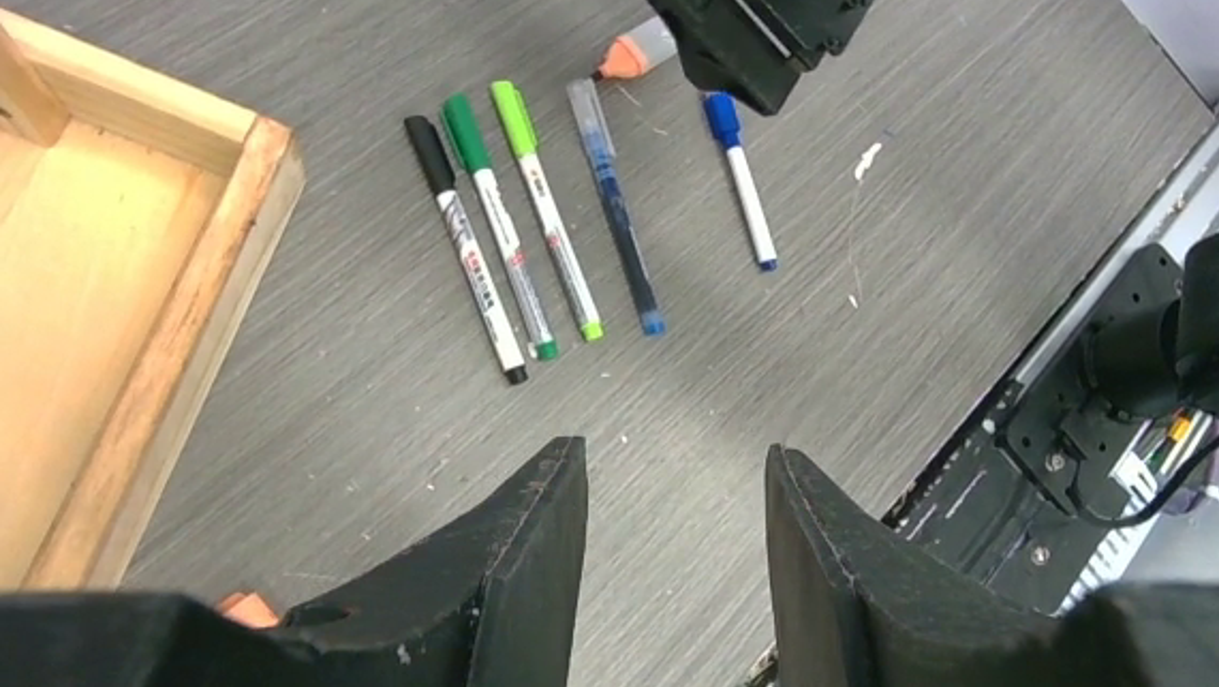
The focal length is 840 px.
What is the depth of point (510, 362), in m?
0.400
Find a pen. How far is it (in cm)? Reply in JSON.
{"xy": [510, 105], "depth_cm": 42.7}
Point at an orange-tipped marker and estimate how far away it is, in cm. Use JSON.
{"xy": [644, 48], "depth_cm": 45.7}
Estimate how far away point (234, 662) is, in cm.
3.9
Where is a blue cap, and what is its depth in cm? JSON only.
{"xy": [730, 120], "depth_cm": 47.0}
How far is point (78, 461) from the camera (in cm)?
33.6
